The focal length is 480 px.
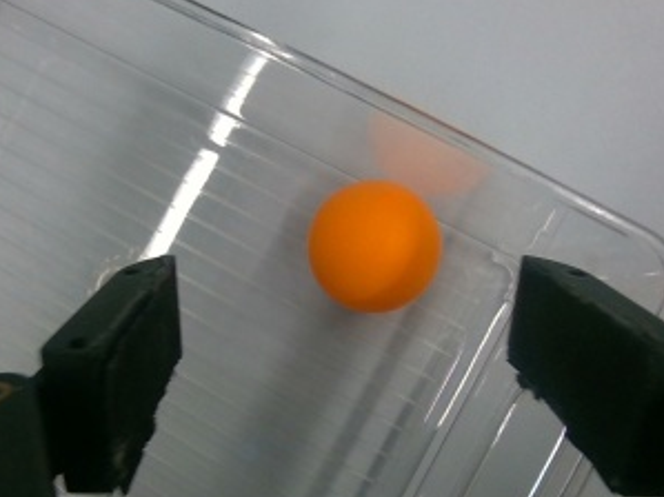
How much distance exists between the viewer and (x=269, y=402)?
172mm

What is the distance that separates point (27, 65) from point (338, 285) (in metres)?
0.152

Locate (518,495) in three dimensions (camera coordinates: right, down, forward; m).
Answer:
(0.064, 0.086, 0.168)

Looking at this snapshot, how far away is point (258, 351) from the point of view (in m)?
0.173

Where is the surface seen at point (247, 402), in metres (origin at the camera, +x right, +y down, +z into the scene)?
(-0.031, 0.056, 0.172)

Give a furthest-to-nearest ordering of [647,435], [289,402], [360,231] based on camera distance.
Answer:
[289,402]
[360,231]
[647,435]

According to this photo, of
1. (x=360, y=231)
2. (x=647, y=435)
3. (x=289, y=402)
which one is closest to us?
(x=647, y=435)

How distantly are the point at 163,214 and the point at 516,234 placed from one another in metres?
0.128

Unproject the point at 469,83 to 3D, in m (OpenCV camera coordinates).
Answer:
(0.049, -0.059, 0.176)

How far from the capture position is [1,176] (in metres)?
0.179

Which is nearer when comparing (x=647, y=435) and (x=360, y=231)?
(x=647, y=435)

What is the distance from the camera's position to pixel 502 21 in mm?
176

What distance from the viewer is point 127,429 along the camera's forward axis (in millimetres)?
72

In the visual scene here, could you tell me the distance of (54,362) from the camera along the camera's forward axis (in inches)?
2.53

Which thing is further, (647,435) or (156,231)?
(156,231)

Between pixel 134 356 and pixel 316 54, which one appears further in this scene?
pixel 316 54

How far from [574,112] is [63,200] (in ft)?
0.623

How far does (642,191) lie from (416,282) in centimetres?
9.5

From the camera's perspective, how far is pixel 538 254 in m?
0.172

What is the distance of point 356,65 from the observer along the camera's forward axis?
177 millimetres

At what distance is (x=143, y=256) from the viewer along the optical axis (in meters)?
0.176
